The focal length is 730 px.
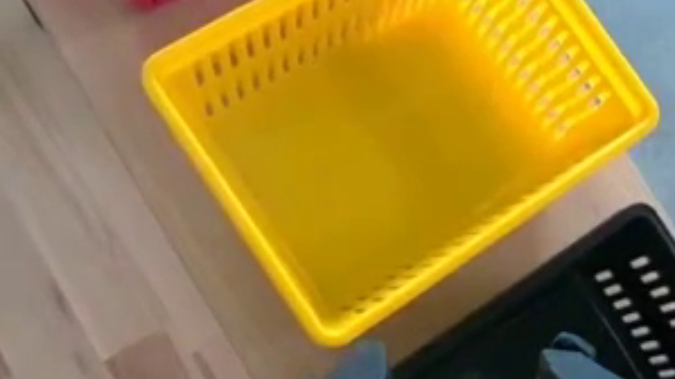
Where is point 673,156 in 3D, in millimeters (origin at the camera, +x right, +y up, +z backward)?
(658, 65, -1386)

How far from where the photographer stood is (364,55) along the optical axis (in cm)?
31.6

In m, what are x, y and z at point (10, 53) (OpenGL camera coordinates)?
(-0.197, 0.082, -0.467)

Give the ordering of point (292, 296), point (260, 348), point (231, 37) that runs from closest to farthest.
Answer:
1. point (292, 296)
2. point (231, 37)
3. point (260, 348)

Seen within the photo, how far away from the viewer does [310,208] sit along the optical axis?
0.301 meters

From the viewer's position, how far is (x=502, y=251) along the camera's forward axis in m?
0.312

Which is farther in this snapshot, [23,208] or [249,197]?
[23,208]

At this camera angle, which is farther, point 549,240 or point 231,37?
point 549,240

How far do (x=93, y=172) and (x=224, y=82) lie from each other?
20.2cm

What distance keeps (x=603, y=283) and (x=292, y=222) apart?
0.432 ft

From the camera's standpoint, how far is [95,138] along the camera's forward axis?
460 mm

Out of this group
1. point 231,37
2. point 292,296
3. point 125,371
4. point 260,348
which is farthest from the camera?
point 125,371

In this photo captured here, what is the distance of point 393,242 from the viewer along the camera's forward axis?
29.9 cm

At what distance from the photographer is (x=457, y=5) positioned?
0.323 metres

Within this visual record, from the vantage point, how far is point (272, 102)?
1.006 ft

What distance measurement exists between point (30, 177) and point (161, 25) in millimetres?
176

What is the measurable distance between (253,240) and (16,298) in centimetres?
24.9

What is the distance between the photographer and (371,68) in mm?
316

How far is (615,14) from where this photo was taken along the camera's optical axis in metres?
1.456

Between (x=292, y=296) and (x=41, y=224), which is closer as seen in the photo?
(x=292, y=296)

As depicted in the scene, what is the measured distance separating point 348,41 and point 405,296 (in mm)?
122

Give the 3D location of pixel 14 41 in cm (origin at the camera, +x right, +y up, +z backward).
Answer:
(-19.5, 8.9, -46.9)

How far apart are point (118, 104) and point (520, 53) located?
0.168 metres
